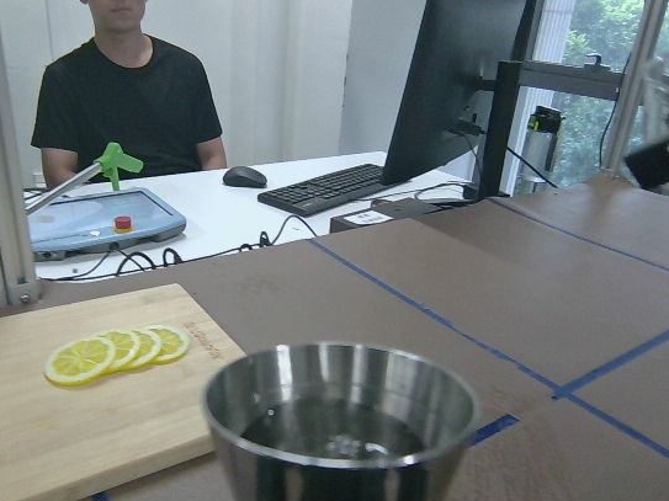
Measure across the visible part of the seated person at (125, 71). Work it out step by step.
Actual size ≈ 43.1 cm
Opposite edges: (41, 80), (201, 63)
Apparent size = √((201 − 41)² + (80 − 63)²) = 161 px
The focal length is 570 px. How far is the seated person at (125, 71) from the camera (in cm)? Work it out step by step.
Distance from the camera = focal length × actual size ÷ apparent size = 570 × 43.1 ÷ 161 = 152.6 cm
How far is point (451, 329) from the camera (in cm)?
61.2
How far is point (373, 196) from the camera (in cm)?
135.7
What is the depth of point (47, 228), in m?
0.990
